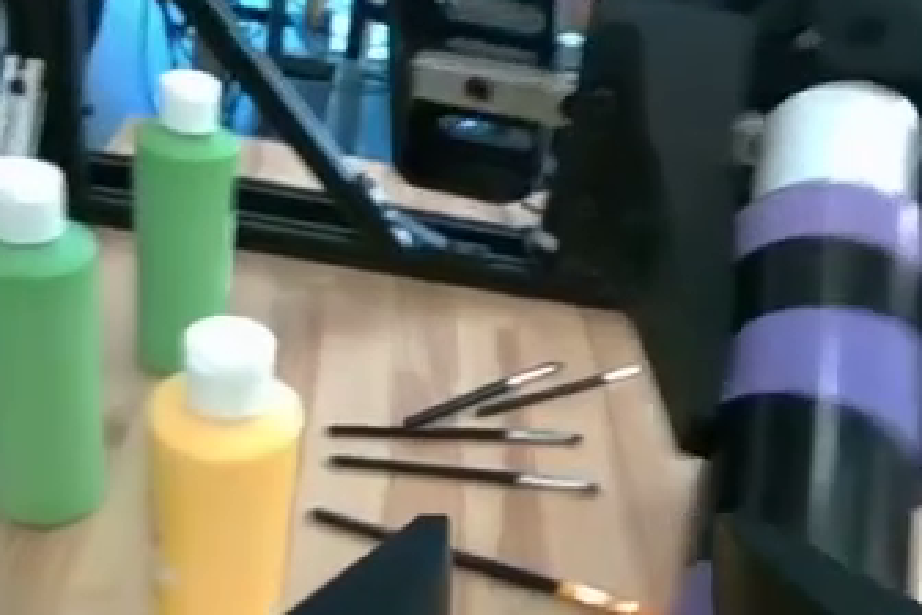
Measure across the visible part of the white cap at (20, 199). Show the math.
Real span: about 3.2 cm
Opposite edges: (20, 157), (20, 242)
Span in pixels = 242 - 157 = 85 px
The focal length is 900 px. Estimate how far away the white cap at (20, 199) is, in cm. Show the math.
Depth = focal length * real span / span in pixels = 900 * 3.2 / 85 = 33.9 cm
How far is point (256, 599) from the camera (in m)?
0.329
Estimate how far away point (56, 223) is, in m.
0.331
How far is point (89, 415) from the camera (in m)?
0.380
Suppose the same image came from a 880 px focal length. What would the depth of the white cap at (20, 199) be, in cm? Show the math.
Depth = focal length * real span / span in pixels = 880 * 3.2 / 85 = 33.1 cm
